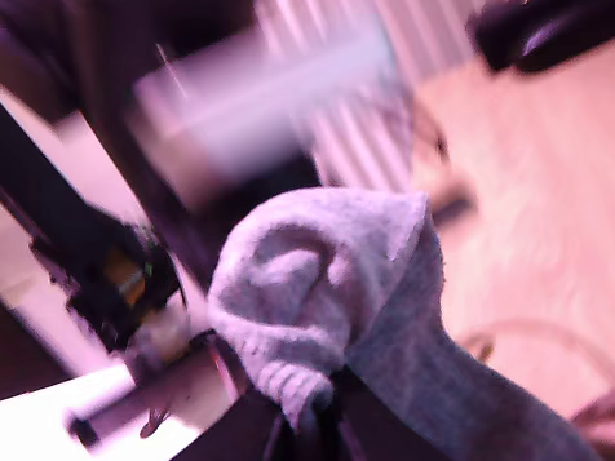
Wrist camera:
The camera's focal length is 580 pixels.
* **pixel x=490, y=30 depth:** 72.9 centimeters.
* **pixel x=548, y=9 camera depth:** 69.2 centimeters.
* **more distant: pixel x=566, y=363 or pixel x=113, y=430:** Pixel x=566, y=363.
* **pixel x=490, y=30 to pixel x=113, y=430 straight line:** 68.9 centimeters.
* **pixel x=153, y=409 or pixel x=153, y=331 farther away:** Pixel x=153, y=331.
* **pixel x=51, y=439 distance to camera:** 54.9 centimeters.
